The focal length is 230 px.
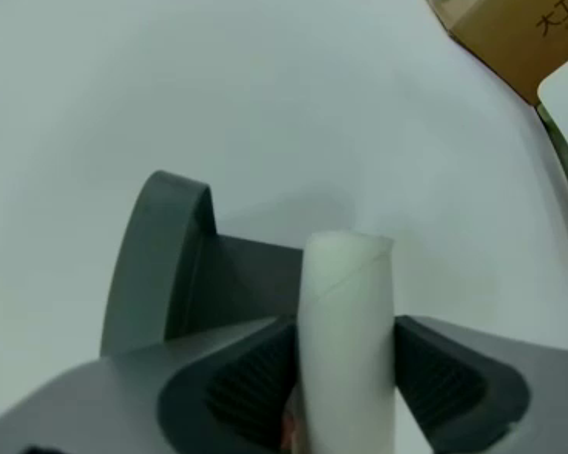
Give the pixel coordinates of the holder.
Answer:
(169, 271)

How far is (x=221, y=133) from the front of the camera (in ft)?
0.541

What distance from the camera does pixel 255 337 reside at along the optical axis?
0.080m

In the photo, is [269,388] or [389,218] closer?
[269,388]

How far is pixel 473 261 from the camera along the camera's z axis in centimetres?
19.3

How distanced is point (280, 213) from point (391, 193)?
10.0 centimetres

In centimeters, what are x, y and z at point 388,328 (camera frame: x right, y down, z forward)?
(4.1, 4.4, 8.8)

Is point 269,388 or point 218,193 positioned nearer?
point 269,388

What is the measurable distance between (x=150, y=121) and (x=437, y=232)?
258 mm

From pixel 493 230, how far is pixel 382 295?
240 mm

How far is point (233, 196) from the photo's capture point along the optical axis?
15.9cm

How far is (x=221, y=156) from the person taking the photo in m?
0.162

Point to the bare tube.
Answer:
[346, 294]

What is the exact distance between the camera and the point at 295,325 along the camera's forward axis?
0.099 meters

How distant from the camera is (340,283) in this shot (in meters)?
0.090

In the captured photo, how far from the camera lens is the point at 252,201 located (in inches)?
6.33

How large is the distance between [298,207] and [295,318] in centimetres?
8.5

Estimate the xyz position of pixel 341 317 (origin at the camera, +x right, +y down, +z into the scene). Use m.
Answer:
(0.021, 0.036, 0.087)
